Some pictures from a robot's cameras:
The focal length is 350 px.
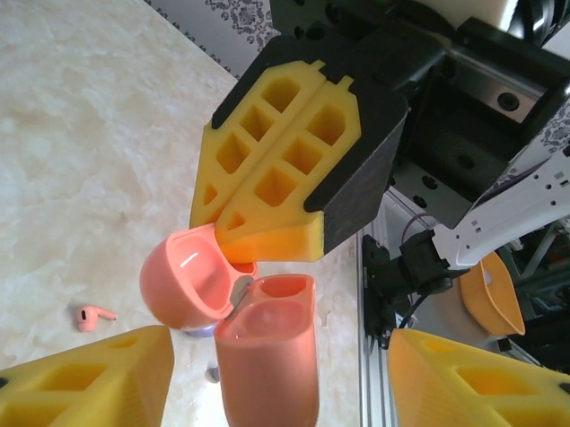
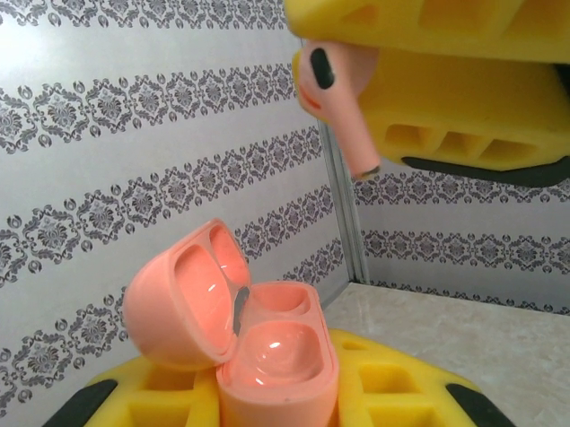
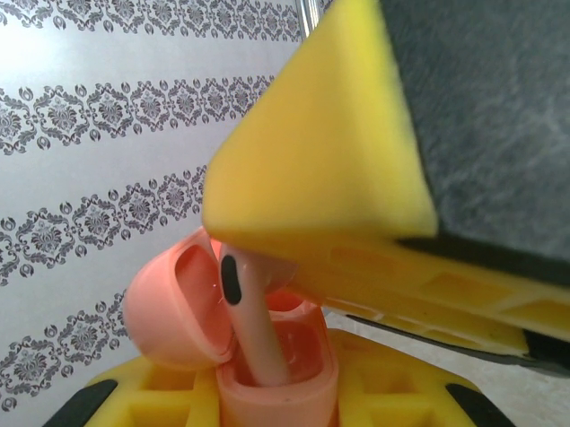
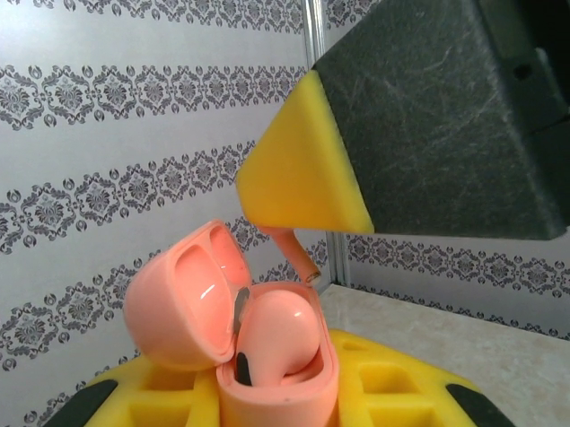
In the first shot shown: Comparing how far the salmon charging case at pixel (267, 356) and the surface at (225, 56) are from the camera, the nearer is the salmon charging case at pixel (267, 356).
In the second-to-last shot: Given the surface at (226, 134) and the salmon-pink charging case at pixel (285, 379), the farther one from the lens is the surface at (226, 134).
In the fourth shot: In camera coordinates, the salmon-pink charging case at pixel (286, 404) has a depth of 5 cm.
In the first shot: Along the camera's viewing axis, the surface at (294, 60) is 11 cm out.
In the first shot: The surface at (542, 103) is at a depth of 9 cm.
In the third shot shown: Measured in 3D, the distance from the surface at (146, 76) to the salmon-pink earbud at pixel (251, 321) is 52 cm.
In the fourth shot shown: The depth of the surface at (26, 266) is 41 cm.
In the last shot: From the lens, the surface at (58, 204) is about 43 cm away.
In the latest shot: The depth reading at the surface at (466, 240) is 70 cm.
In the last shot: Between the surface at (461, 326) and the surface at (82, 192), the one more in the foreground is the surface at (82, 192).
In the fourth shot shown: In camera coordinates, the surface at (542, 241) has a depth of 62 cm.
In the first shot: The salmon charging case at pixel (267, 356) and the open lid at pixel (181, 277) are 2 cm apart.
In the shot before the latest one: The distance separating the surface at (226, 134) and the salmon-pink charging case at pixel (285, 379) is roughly 58 cm.
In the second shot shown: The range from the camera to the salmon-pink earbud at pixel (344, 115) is 6 cm.
